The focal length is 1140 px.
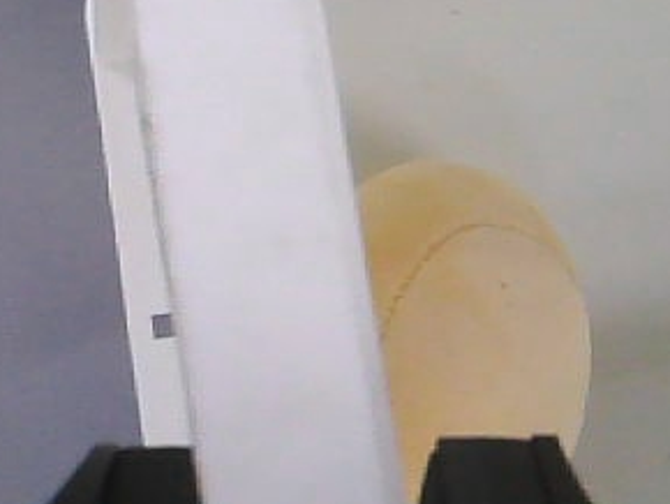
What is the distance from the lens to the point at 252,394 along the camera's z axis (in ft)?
0.273

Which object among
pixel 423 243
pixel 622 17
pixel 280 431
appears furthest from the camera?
pixel 622 17

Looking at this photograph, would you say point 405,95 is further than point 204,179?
Yes

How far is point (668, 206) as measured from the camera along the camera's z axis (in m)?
0.342

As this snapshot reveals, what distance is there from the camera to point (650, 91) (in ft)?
1.137

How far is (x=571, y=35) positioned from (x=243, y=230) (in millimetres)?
277

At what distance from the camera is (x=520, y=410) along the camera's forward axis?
0.846 ft

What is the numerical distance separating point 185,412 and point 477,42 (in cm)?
27.2

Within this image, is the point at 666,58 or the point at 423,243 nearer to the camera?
the point at 423,243

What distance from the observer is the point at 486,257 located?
0.839 ft

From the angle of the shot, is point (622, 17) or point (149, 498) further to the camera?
point (622, 17)

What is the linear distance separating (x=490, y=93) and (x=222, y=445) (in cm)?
26.7

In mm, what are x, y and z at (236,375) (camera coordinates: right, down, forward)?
(-7, 9, 83)

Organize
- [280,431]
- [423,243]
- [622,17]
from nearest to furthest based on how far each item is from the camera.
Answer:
[280,431] → [423,243] → [622,17]

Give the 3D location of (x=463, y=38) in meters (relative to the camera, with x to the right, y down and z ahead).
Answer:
(0.038, -0.064, 0.339)

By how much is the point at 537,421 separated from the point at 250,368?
187mm

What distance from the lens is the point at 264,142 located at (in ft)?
0.285

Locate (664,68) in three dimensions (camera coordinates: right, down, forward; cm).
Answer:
(10.0, -5.6, 34.8)

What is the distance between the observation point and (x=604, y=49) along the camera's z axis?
345 millimetres

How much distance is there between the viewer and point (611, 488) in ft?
1.081

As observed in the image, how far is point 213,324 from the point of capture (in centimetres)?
8.4
